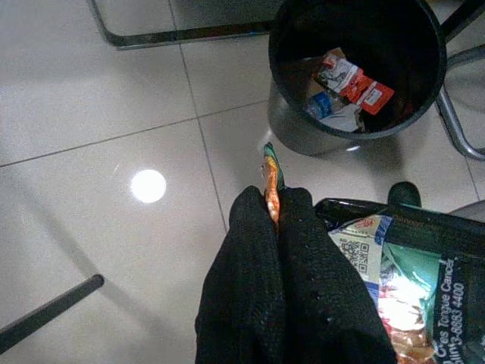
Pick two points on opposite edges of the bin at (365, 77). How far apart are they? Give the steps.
Actual span ≈ 25.7 cm
Edge pixels: (273, 77), (443, 77)
Span in the image = 443 − 273 = 170 px
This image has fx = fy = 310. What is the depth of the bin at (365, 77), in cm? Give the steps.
Distance = focal length × actual span ÷ span in the image = 310 × 25.7 ÷ 170 = 46.9 cm
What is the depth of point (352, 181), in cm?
65.4
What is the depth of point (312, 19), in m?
0.53
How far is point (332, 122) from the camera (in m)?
0.58
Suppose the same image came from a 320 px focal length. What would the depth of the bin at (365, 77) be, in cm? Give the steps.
Distance = focal length × actual span ÷ span in the image = 320 × 25.7 ÷ 170 = 48.4 cm
